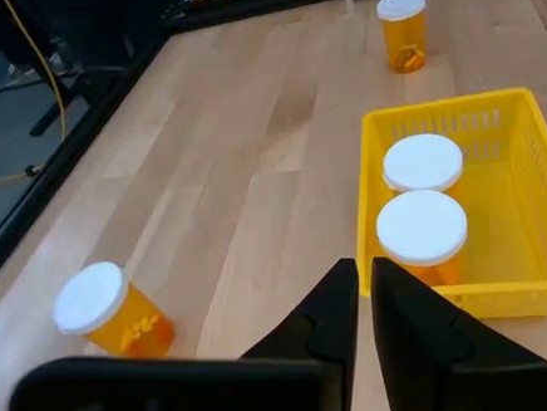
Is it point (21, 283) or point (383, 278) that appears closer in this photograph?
point (383, 278)

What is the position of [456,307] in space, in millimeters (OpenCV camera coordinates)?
(34, 19, 72)

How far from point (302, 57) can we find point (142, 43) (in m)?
0.306

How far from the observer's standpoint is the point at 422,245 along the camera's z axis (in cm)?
19.2

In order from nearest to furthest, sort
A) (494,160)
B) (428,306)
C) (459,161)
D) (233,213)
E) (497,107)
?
(428,306) → (459,161) → (497,107) → (494,160) → (233,213)

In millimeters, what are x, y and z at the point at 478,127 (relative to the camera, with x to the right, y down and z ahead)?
(144, -55, 272)

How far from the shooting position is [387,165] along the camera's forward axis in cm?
23.4

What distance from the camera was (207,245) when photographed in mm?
331

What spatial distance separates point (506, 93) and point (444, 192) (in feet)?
0.300

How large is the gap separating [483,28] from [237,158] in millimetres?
296

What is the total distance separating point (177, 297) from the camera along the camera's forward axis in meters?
0.305

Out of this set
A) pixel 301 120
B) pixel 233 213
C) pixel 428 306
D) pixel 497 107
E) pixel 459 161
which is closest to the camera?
pixel 428 306

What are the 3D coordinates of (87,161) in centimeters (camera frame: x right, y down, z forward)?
(-21.0, -5.0, 48.3)

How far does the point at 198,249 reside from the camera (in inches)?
13.03

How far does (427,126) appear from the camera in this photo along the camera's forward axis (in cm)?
27.9

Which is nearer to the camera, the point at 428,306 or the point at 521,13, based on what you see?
the point at 428,306

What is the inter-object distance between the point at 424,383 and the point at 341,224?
240 millimetres

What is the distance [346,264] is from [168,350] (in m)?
0.217

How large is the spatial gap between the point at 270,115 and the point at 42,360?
289 mm

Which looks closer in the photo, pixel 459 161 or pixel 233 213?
pixel 459 161

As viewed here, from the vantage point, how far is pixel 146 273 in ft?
1.093

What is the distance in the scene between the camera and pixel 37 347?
318 mm

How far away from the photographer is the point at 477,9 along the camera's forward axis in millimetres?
442
